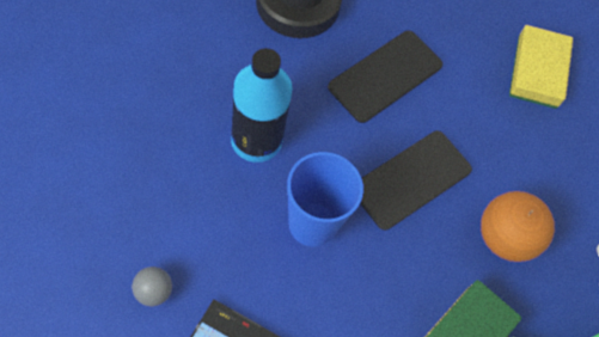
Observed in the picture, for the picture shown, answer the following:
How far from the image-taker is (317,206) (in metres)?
0.940

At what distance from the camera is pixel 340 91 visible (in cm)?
100.4

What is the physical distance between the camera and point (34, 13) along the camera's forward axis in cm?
101.6

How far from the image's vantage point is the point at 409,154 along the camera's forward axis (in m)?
0.977

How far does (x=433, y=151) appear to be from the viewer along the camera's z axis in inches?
38.66

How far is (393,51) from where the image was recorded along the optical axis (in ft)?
3.405

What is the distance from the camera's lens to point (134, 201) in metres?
0.922

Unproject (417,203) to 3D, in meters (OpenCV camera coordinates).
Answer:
(0.140, 0.042, 0.950)

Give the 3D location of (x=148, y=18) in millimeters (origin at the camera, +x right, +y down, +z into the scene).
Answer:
(-196, -195, 1030)

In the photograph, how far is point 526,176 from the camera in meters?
0.990

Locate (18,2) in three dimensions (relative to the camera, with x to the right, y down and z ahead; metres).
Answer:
(-0.363, -0.214, 1.020)

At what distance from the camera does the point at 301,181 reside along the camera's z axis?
34.77 inches
